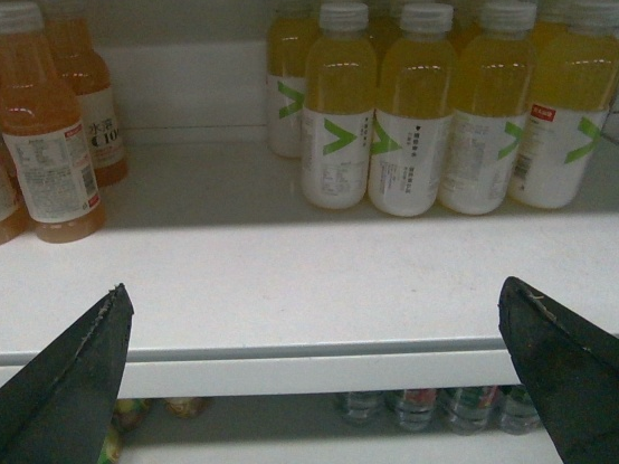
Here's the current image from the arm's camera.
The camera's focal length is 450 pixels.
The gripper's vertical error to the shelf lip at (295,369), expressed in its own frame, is 182 mm down.
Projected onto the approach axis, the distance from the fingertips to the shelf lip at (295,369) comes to 133 mm.
